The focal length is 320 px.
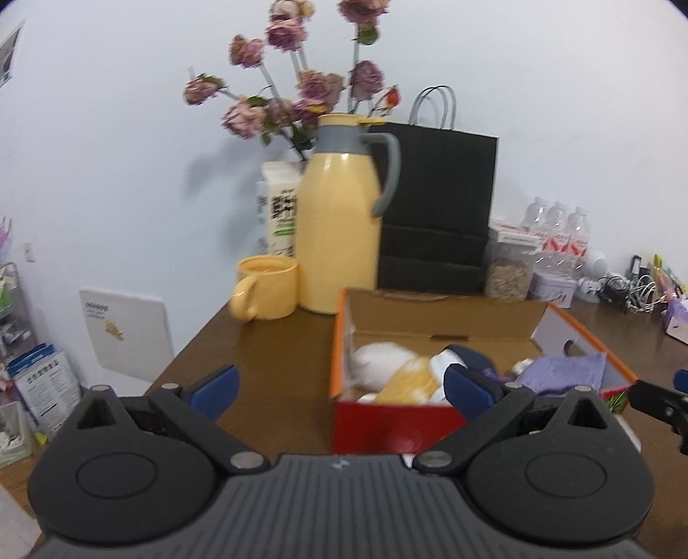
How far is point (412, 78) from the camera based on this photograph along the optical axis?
592 mm

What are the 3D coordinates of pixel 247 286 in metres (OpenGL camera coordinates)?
(-0.131, 0.001, -0.436)

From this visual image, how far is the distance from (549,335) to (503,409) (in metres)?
0.428

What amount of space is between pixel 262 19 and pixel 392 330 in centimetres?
76.9

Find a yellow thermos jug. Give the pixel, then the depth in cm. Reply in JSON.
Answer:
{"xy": [340, 232], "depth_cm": 47.2}

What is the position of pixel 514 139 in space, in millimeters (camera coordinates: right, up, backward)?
(400, 342, -612)

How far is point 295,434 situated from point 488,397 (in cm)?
22.1

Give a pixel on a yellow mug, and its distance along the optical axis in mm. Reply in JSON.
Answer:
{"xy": [267, 286], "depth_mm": 463}

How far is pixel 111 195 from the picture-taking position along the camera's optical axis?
2.470ft

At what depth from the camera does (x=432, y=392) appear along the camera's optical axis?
0.860 feet

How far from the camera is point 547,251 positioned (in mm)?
641

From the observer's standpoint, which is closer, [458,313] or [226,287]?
[458,313]

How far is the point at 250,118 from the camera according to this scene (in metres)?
0.449

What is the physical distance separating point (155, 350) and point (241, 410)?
802 mm

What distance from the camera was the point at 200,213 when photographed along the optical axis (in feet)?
2.463

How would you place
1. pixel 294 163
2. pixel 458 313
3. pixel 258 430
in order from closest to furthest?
pixel 258 430
pixel 458 313
pixel 294 163

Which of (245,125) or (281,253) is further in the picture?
(281,253)

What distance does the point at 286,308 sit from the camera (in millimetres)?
494

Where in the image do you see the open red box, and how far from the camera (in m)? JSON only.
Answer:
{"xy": [387, 426], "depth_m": 0.227}

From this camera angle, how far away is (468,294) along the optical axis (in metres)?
0.630
